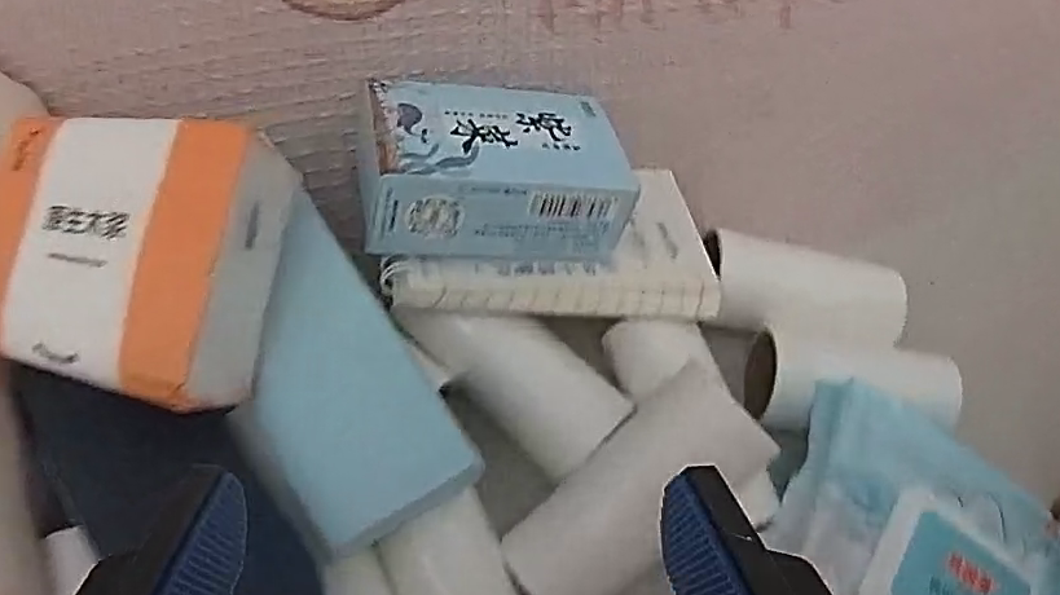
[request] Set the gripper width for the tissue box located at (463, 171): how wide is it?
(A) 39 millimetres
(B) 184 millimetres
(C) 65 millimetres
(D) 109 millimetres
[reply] (C)
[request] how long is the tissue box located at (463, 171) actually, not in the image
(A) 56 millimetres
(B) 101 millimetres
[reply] (B)
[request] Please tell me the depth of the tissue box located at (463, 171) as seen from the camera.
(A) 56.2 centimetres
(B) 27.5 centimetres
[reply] (B)
